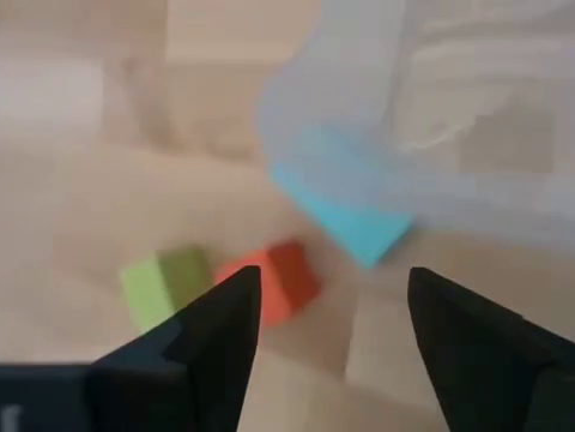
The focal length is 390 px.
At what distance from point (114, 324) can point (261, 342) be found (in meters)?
0.110

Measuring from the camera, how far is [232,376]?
8.0cm

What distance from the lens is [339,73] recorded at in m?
0.165

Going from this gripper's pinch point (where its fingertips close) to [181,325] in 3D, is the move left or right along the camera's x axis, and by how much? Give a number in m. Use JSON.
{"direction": "left", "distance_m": 0.033}

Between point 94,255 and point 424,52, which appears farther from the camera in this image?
point 94,255

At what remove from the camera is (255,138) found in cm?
18.8

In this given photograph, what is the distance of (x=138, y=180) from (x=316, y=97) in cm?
11.9

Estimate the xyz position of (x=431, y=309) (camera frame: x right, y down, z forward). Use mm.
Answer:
(33, 21, 88)

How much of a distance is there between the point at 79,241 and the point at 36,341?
0.099 meters

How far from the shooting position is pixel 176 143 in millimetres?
211

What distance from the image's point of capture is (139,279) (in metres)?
0.190

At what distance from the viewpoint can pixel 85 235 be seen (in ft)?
0.837

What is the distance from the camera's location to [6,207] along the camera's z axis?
0.296 metres

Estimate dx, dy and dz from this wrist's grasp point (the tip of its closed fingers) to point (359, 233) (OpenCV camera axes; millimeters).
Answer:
(15, -11, 45)

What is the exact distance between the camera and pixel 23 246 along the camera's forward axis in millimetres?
290

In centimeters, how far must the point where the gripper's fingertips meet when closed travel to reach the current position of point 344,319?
7.2

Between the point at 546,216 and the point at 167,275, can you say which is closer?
the point at 546,216

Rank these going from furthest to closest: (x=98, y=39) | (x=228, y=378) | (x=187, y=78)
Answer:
(x=98, y=39) > (x=187, y=78) > (x=228, y=378)

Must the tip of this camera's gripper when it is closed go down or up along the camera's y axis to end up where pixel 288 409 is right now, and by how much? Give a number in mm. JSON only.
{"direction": "down", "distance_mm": 78}

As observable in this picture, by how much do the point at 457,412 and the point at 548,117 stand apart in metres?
0.107

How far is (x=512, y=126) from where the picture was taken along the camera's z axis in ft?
0.446

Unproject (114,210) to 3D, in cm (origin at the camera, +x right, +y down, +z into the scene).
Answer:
(-10.5, -0.3, 24.0)

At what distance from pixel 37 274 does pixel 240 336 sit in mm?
264

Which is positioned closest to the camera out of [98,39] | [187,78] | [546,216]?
[546,216]

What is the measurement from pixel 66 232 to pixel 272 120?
0.172 meters

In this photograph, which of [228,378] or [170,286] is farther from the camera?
[170,286]

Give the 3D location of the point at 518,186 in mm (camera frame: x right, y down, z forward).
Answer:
(84, -11, 137)
